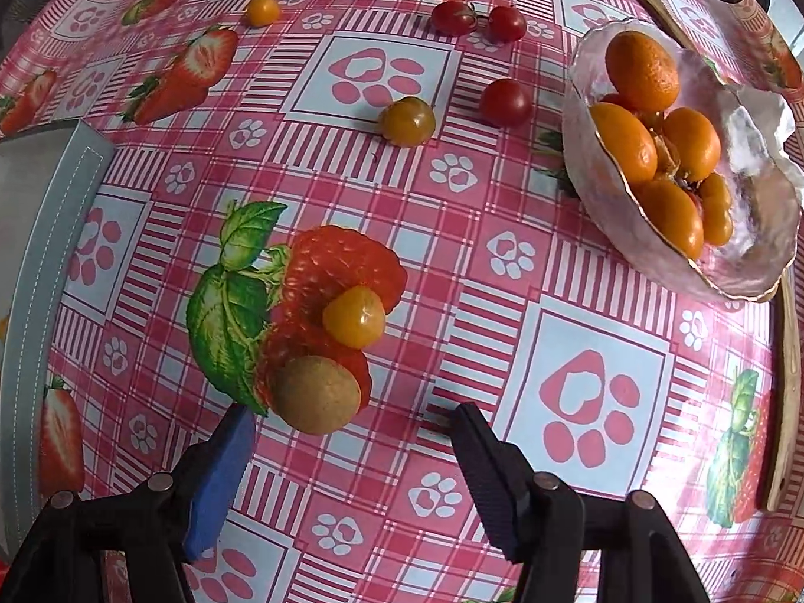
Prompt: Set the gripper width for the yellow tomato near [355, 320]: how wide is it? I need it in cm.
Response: 2.0

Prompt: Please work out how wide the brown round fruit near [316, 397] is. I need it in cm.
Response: 2.8

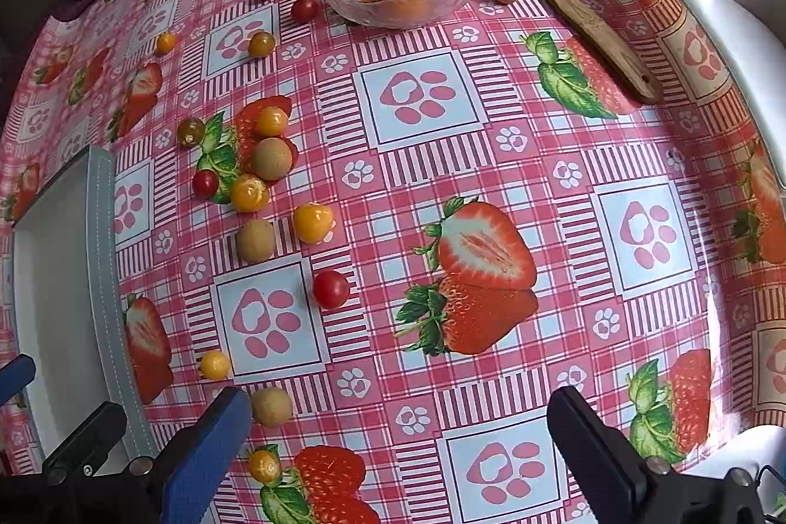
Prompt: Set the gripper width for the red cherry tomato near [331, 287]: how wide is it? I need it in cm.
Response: 2.1

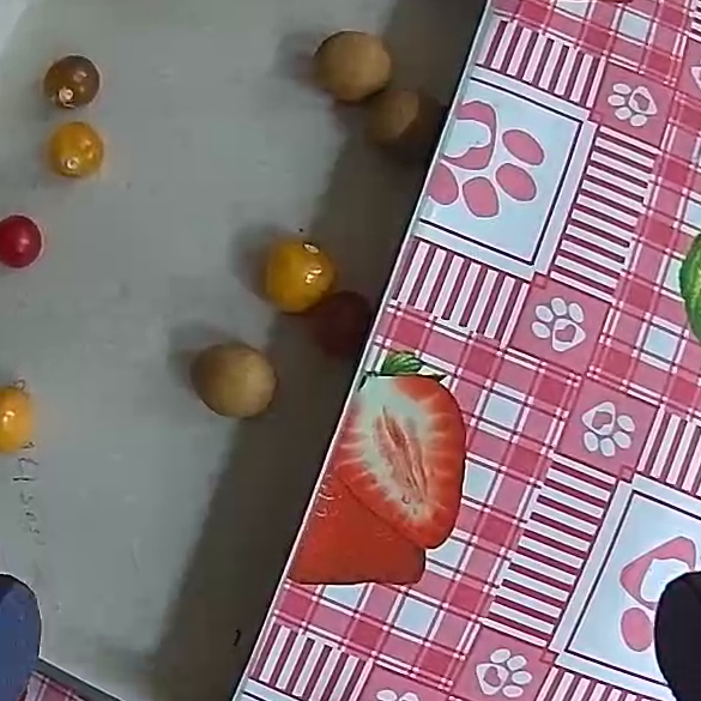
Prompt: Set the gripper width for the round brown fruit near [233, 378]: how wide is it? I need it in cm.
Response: 2.8

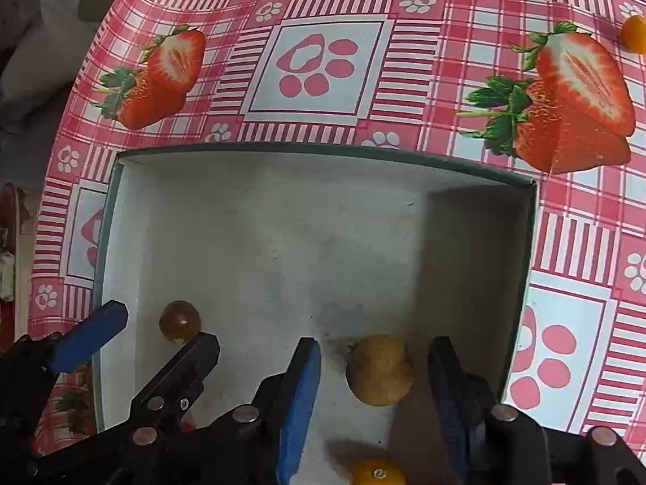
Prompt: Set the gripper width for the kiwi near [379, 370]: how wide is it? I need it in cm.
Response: 2.5

